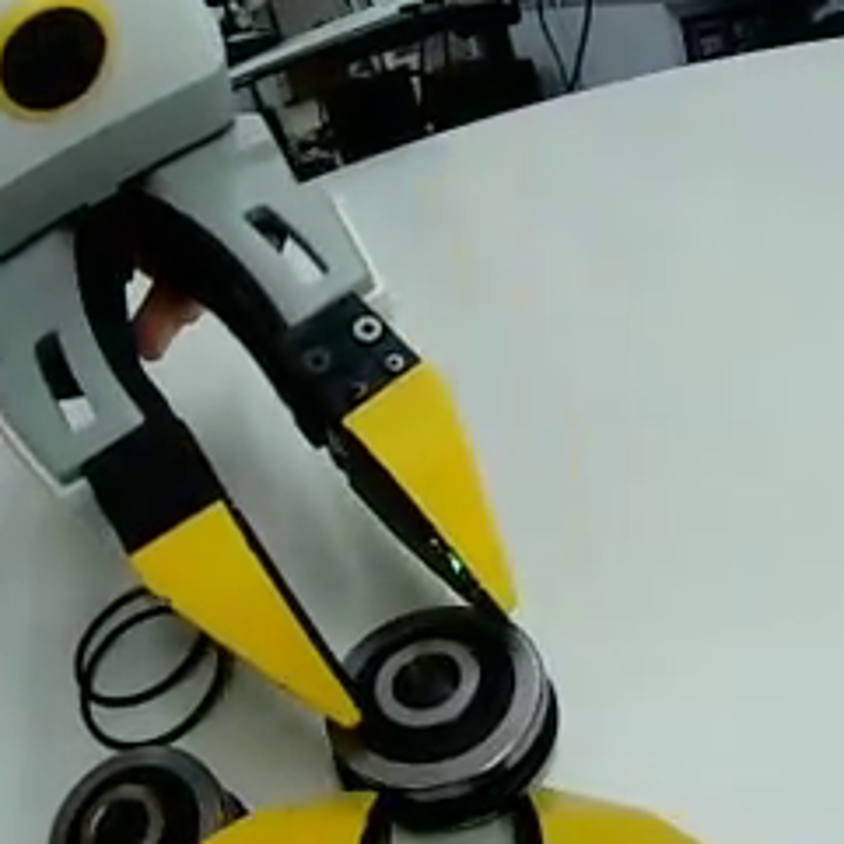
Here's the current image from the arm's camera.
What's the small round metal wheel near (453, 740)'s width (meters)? Looks like 0.034m.
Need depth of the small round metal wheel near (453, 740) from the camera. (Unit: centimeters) The camera is 11.9cm from the small round metal wheel near (453, 740).
